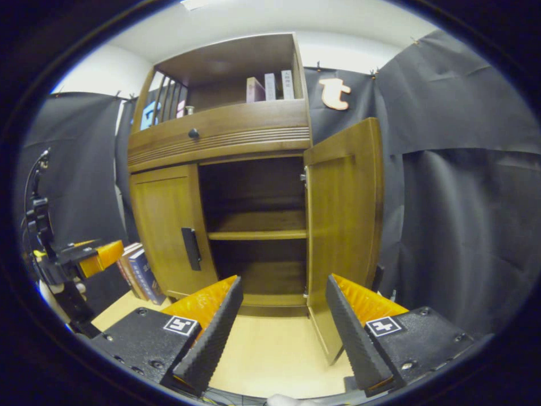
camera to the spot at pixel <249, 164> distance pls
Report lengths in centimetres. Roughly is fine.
Looks like 75 cm.
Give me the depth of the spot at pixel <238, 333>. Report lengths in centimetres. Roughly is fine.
The spot at pixel <238, 333> sits about 45 cm away.
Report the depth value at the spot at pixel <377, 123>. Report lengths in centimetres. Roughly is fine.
The depth is 13 cm.
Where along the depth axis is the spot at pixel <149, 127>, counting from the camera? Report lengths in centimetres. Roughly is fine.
42 cm from the camera.
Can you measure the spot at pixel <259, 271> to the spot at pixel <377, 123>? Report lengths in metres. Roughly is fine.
Somewhere around 0.74 m.
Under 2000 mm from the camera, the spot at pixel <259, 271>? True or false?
true
